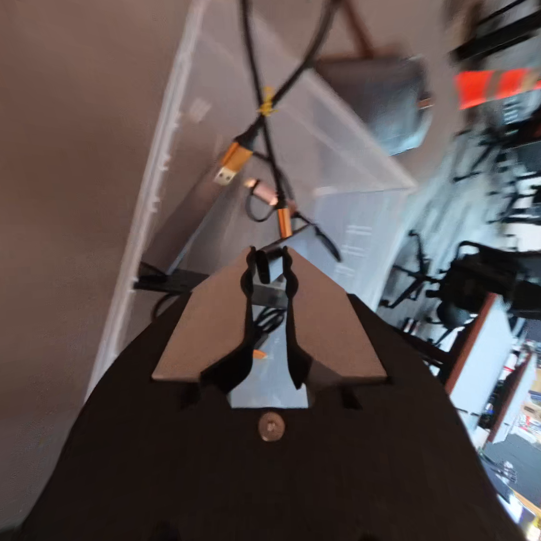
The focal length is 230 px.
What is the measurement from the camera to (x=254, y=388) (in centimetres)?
30.4

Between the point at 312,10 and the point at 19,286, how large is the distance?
0.353m

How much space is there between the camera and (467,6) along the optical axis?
162.2 cm

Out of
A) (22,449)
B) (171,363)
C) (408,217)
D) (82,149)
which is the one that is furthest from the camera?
(408,217)

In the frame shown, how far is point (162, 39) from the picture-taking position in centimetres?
16.9

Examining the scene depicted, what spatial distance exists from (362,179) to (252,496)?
8.96 inches

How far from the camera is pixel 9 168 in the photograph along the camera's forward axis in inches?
5.62

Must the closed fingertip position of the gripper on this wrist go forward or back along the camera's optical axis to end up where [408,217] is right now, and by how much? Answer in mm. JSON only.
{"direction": "forward", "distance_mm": 253}

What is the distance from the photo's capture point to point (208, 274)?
229mm

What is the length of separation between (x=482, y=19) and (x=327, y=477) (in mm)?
3012

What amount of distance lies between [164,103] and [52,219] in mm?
115

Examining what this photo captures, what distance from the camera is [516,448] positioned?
3636mm

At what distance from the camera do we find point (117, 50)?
6.19 inches

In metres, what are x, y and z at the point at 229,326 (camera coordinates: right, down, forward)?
(-0.014, 0.020, 0.079)

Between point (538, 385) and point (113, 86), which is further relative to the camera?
point (538, 385)

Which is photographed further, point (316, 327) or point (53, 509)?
point (316, 327)

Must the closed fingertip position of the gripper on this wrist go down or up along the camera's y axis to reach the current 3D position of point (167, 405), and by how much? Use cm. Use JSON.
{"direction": "down", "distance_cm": 4.8}

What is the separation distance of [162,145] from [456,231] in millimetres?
3097

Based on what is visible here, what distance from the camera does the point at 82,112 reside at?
15.5cm

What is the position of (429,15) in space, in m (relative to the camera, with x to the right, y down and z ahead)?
(0.224, -0.359, 0.320)

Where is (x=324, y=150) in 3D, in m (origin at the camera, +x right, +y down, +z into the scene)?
(0.045, -0.100, 0.189)

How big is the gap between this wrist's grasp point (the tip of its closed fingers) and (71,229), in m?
0.147

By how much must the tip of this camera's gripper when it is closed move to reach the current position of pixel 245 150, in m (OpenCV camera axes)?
(-0.017, -0.071, 0.008)

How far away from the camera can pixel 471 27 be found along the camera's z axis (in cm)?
171.2

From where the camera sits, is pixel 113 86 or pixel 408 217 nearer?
pixel 113 86

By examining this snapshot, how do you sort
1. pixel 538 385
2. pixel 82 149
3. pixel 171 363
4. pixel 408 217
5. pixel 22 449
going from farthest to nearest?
pixel 538 385 > pixel 408 217 > pixel 22 449 > pixel 82 149 > pixel 171 363

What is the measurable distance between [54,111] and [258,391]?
0.337 metres
